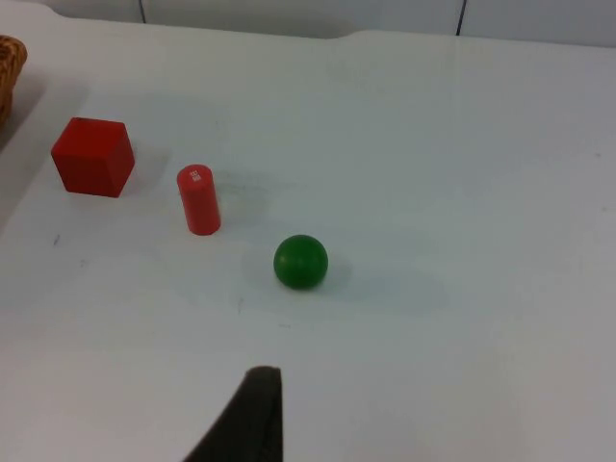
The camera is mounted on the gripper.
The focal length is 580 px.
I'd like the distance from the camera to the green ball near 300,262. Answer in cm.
Approximately 45.1 cm.

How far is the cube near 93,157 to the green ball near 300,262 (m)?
roughly 0.205 m

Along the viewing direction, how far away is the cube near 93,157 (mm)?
504 mm, roughly.

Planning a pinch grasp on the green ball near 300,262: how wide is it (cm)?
Just about 4.3 cm.

